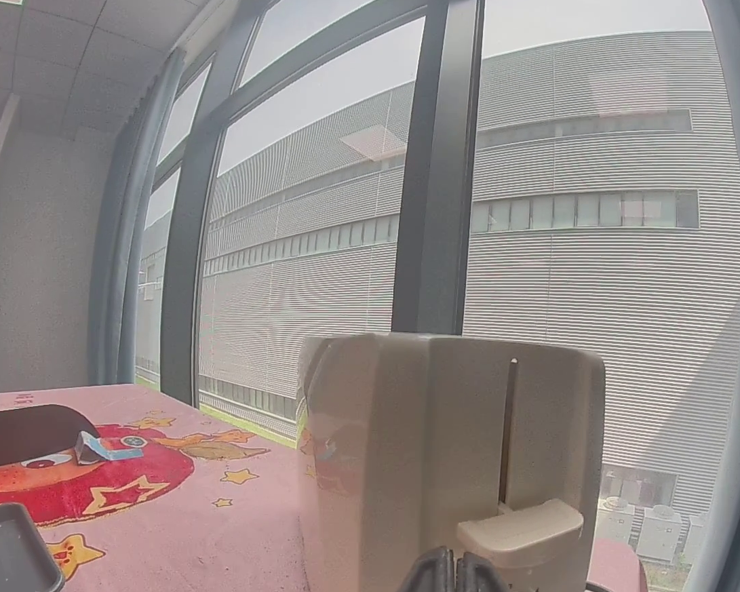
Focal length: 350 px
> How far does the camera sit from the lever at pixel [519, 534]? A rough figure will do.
about 9 centimeters
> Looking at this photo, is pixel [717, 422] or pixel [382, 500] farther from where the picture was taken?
pixel [717, 422]
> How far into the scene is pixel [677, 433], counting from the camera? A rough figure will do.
about 38 centimeters
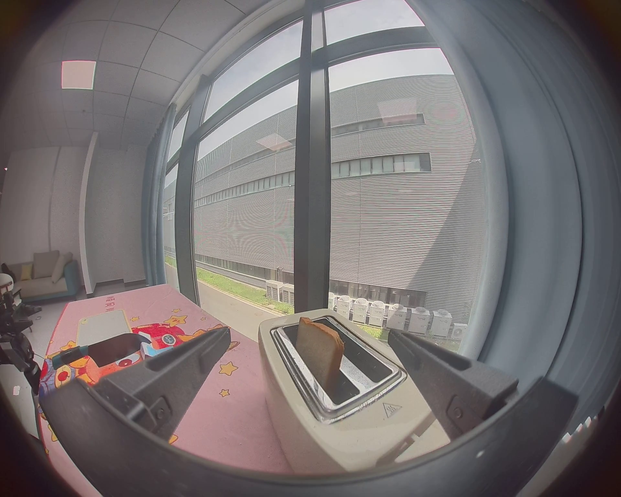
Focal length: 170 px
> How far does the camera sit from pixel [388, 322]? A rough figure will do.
about 53 centimeters
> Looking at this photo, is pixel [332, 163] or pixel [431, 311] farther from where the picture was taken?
pixel [332, 163]
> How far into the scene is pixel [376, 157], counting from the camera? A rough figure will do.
about 51 centimeters
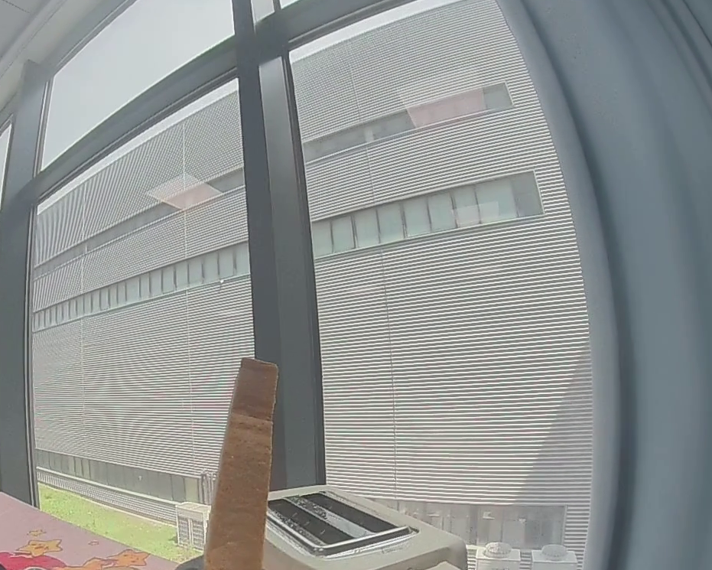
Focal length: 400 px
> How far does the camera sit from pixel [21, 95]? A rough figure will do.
about 159 centimeters
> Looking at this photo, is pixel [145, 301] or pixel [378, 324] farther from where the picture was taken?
pixel [145, 301]
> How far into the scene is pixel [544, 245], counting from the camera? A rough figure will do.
about 70 centimeters
